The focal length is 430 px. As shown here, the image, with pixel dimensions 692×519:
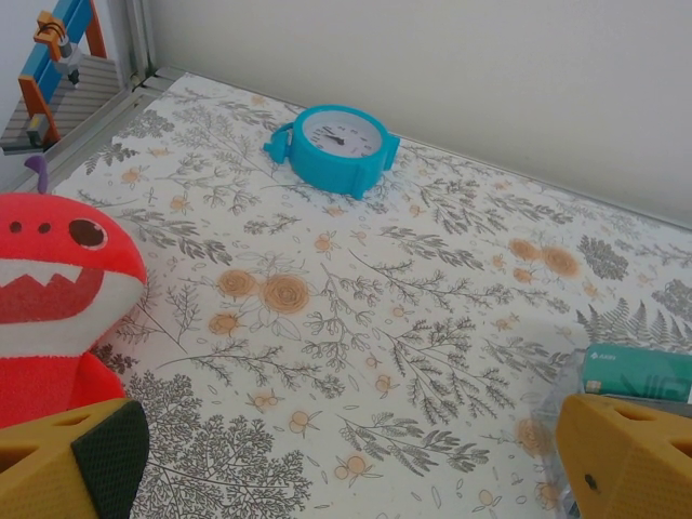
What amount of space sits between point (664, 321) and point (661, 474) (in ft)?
1.484

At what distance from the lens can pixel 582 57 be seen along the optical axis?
474mm

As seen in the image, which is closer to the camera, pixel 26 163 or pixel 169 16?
pixel 26 163

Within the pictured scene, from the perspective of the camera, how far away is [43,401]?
0.751ft

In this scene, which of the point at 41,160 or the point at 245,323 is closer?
the point at 41,160

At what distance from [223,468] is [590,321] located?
348 millimetres

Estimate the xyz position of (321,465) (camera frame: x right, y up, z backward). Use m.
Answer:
(-0.013, -0.135, -0.277)

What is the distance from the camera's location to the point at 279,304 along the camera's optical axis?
13.73 inches

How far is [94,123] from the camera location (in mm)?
472

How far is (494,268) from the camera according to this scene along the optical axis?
1.385 feet

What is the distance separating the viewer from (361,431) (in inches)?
11.66

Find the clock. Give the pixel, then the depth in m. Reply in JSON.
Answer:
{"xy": [341, 145], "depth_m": 0.455}

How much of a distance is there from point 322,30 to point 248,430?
1.524 ft

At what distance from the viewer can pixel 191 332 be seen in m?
0.318

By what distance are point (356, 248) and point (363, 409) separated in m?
0.154

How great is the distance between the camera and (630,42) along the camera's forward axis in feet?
1.486

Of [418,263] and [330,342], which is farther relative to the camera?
[418,263]

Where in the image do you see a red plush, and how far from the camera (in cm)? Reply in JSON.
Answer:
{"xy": [54, 292], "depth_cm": 23.3}

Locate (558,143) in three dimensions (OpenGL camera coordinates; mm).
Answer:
(284, 152, -553)
